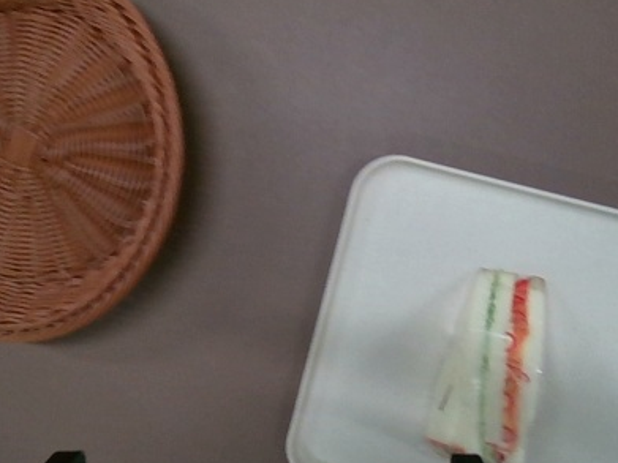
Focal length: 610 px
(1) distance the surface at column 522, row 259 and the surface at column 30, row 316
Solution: About 37.4 cm
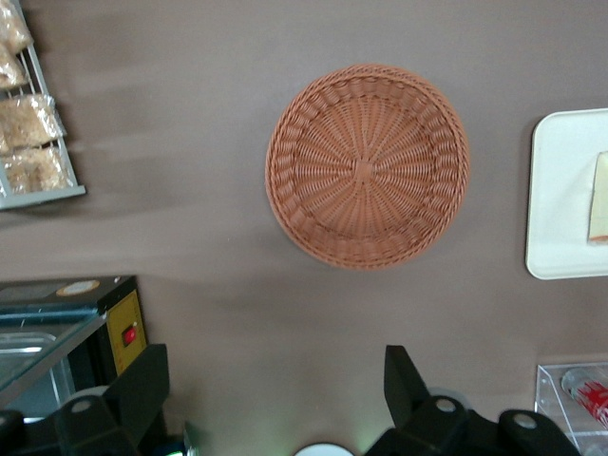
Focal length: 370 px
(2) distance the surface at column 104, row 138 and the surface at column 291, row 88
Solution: About 31.0 cm
